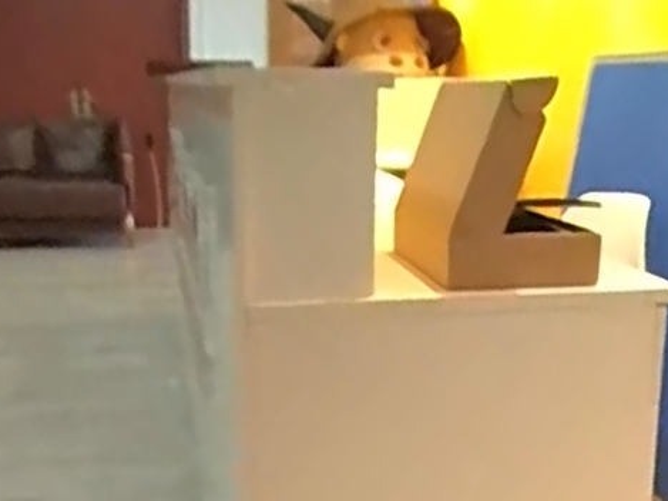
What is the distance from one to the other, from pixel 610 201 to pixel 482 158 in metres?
1.01

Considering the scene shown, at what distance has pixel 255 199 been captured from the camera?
1312mm

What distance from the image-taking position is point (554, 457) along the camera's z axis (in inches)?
62.60

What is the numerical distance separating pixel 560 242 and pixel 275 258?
466 millimetres

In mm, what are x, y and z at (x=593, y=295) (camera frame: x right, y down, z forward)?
(413, 72, 1471)

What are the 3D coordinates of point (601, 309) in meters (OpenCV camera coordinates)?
(0.432, 0.095, 1.490)

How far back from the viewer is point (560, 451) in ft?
5.21

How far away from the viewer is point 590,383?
1.55 m

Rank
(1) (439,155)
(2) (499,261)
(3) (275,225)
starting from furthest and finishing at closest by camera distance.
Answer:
(1) (439,155) > (2) (499,261) > (3) (275,225)

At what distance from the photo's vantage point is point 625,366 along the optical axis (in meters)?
1.53

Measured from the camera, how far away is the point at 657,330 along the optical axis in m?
1.48

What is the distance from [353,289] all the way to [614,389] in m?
0.48

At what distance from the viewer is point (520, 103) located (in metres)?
1.43

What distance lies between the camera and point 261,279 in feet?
4.55

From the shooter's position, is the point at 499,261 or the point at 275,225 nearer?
the point at 275,225

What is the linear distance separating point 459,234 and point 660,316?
0.35 m

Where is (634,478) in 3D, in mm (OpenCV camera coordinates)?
(513, 390, 1575)

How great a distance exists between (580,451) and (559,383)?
129 millimetres

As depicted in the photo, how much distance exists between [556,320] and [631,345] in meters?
0.13

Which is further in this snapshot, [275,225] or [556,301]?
[556,301]

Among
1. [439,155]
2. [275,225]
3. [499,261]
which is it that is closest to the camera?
[275,225]

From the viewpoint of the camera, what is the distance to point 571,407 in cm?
156.7
